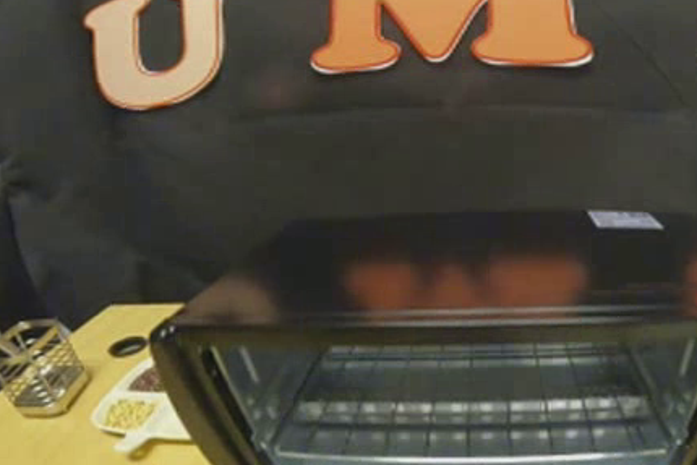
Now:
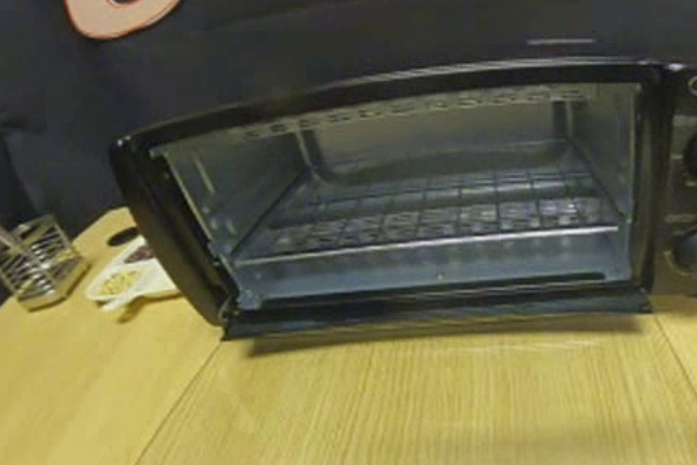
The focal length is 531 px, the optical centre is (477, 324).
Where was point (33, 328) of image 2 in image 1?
[30, 437]
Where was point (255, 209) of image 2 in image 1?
[295, 388]
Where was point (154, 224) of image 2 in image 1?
[194, 407]
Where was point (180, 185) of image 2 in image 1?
[225, 376]
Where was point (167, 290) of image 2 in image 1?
[185, 430]
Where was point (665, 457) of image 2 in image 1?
out of view
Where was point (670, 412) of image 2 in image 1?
out of view
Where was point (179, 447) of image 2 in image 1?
out of view
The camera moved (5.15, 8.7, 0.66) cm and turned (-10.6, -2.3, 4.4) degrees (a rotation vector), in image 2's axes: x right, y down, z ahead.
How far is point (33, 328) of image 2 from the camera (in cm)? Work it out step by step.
Match in image 1: (30, 437)
Lens distortion: too large to triangulate
Depth by eye ≈ 46.6 cm
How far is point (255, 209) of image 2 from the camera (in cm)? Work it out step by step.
Match in image 1: (295, 388)
Lens distortion: too large to triangulate
Depth by eye ≈ 37.5 cm
